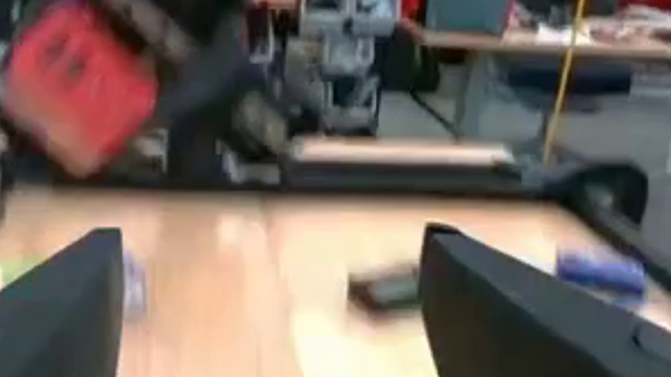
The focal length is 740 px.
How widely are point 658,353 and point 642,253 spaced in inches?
23.78

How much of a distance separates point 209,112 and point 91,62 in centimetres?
9.2

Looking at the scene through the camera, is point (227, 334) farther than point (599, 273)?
No

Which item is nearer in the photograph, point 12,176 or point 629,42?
point 12,176

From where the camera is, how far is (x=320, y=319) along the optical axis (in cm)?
50.5

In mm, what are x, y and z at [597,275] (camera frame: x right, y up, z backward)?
(186, -62, -588)

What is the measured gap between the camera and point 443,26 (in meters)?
2.15

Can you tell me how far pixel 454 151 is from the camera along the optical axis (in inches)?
32.95

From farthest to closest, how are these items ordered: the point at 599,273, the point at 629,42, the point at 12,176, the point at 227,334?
1. the point at 629,42
2. the point at 12,176
3. the point at 599,273
4. the point at 227,334

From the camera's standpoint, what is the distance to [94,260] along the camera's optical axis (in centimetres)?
8.8

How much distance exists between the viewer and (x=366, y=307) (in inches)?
20.53

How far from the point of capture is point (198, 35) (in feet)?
0.98

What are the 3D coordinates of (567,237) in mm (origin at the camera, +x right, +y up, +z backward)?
(193, -40, -681)

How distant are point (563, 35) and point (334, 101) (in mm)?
687

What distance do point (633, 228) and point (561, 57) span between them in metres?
1.94

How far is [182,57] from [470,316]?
0.749 feet

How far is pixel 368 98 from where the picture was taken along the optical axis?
2263mm

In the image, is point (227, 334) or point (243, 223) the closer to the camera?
point (227, 334)

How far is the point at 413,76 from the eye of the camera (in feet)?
12.05

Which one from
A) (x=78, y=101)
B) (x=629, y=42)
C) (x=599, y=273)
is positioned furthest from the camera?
(x=629, y=42)

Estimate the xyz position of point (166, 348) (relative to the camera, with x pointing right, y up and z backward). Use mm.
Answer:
(-105, -98, -449)

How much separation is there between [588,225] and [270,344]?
0.36 m

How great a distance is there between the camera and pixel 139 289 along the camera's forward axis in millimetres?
499
